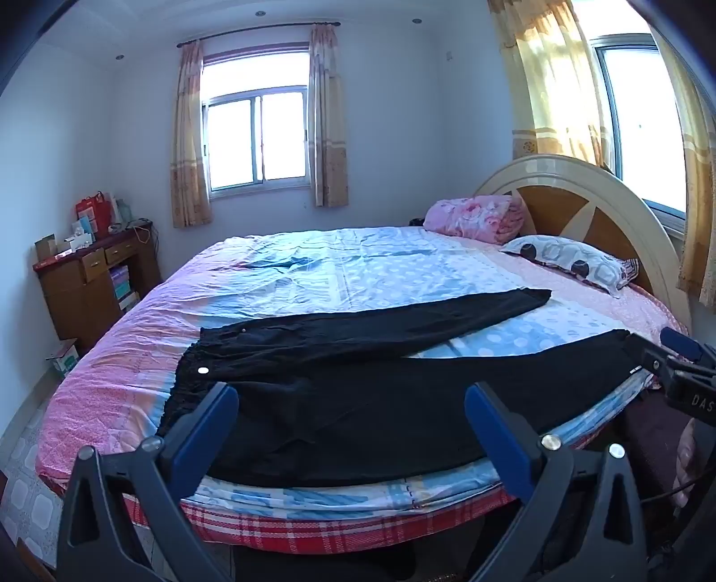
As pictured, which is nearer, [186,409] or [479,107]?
[186,409]

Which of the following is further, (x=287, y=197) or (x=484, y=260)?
(x=287, y=197)

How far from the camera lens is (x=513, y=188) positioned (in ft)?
4.51

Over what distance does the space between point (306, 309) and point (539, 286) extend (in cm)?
72.5

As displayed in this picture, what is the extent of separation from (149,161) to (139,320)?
90.25 inches

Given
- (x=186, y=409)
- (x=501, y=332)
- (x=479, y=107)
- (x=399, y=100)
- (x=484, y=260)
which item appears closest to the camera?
(x=186, y=409)

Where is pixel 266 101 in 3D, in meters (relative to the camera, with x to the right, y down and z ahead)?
(-0.767, -1.855, 1.887)

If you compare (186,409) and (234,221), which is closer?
(186,409)

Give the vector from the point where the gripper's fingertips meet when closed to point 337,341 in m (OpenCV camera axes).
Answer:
(-0.022, 0.029, 0.352)

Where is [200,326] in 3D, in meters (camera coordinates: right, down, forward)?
(-0.338, 0.047, 0.548)

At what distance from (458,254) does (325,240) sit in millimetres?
648

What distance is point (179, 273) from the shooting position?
93.0cm

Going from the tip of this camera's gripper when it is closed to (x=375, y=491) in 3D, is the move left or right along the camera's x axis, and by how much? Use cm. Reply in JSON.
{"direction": "right", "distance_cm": 2.9}

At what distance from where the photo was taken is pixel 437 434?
0.31 metres

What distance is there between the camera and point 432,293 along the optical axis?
0.69 metres

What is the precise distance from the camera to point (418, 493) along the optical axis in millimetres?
249

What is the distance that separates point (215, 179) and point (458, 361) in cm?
252.9

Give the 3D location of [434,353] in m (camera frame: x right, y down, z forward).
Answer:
(0.149, 0.084, 0.463)

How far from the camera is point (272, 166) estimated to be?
2161 mm

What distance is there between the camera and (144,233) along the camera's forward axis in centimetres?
186.1

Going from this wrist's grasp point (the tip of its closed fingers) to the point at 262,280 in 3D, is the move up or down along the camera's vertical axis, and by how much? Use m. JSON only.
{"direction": "up", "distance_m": 0.112}

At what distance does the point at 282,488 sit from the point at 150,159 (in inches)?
110.95

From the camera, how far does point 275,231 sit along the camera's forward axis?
2.31 meters

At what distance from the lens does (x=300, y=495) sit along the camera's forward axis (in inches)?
9.77

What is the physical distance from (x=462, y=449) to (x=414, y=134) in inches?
103.03

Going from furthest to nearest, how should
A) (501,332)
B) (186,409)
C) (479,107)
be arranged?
1. (479,107)
2. (501,332)
3. (186,409)

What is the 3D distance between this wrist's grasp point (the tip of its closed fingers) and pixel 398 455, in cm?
22.1
